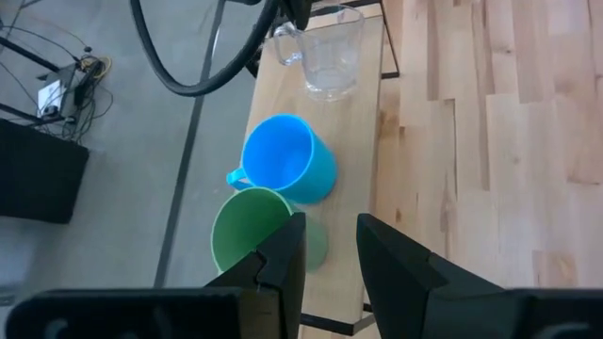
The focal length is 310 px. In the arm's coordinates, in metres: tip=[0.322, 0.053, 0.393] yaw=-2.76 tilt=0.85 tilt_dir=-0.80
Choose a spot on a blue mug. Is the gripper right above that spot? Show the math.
Blue mug: at (286, 169)
Spot straight below the gripper: (422, 290)
Gap right in the image ≈ -0.135 m
Gap up in the image ≈ 0.145 m
Image right, in the arm's axes = (cos(yaw), sin(yaw)) = (cos(-2.76), sin(-2.76)) = (-0.928, -0.372)
Image up, in the arm's axes = (-sin(yaw), cos(yaw)) = (0.372, -0.928)
Move = gap right × image right + gap up × image up = -0.135 × (-0.928, -0.372) + 0.145 × (0.372, -0.928) = (0.179, -0.084) m
Target = tip + move = (0.322, 0.053) + (0.179, -0.084) = (0.501, -0.031) m
Length of the move = √(0.179² + (-0.084)²) = 0.198 m
Lined up (within 0.02 m)? 0.198 ≥ 0.02, so no
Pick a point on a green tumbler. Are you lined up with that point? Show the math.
Green tumbler: at (252, 226)
Spot straight below the gripper: (422, 290)
Gap right in the image ≈ -0.143 m
Gap up in the image ≈ 0.054 m
Image right, in the arm's axes = (cos(yaw), sin(yaw)) = (cos(-2.76), sin(-2.76)) = (-0.928, -0.372)
Image up, in the arm's axes = (-sin(yaw), cos(yaw)) = (0.372, -0.928)
Move = gap right × image right + gap up × image up = -0.143 × (-0.928, -0.372) + 0.054 × (0.372, -0.928) = (0.153, 0.003) m
Target = tip + move = (0.322, 0.053) + (0.153, 0.003) = (0.475, 0.056) m
Length of the move = √(0.153² + 0.003²) = 0.153 m
Lined up (within 0.02 m)? 0.153 ≥ 0.02, so no
